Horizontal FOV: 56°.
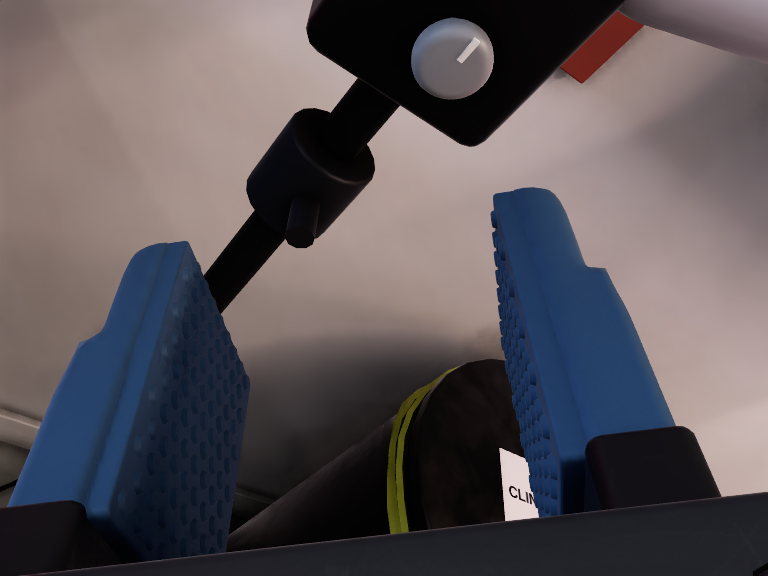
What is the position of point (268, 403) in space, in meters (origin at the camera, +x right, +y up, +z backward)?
(-0.147, -0.147, -0.911)

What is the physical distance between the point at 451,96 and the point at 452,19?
2.4cm

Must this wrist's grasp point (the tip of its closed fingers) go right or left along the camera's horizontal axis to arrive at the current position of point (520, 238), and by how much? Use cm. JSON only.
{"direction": "right", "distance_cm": 2.5}

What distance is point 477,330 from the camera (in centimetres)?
78.8

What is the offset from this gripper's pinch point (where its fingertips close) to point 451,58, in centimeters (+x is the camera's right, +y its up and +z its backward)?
(2.6, 7.3, -9.0)

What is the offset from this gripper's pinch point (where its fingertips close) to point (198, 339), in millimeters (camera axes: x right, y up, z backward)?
(-26, -7, 12)

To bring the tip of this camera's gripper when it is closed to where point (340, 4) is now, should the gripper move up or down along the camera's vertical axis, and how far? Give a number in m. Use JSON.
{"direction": "up", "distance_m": 0.094}

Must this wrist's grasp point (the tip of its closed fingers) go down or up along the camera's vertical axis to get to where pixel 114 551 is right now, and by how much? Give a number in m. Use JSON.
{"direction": "down", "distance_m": 0.030}

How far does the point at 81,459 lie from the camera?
0.087 metres

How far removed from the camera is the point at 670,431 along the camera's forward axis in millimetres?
76

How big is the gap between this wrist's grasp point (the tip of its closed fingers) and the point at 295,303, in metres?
0.641

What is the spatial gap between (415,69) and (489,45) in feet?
0.078

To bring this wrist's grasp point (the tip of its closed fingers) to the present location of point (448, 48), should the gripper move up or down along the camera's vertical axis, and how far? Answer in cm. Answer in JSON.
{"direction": "up", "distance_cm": 7.5}

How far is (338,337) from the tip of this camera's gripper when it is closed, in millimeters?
679

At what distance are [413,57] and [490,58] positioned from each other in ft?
0.079

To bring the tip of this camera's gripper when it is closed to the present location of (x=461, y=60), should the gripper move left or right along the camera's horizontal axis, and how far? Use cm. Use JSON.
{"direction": "right", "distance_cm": 2.9}

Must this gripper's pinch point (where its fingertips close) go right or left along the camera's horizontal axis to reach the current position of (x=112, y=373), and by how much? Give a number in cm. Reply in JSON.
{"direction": "left", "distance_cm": 3.2}

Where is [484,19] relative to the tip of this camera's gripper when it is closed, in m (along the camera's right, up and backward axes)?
(0.037, 0.089, -0.102)

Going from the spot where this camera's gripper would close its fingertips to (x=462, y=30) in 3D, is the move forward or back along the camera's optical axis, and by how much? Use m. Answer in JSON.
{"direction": "forward", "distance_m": 0.085}

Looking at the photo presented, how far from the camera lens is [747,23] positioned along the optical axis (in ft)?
0.749
